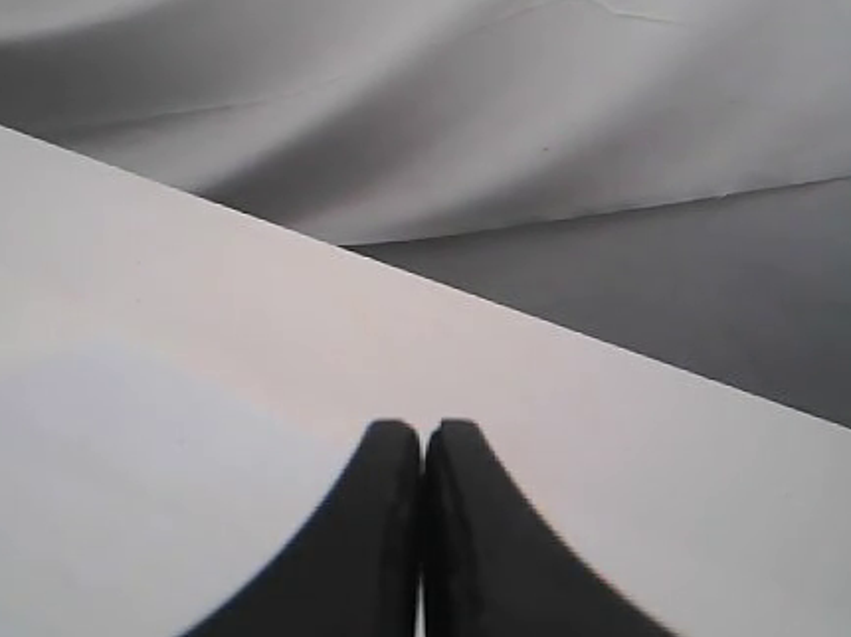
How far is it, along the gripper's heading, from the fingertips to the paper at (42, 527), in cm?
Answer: 28 centimeters or so.
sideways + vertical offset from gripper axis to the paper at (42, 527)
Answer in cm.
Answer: It's 16 centimeters left and 19 centimeters down.
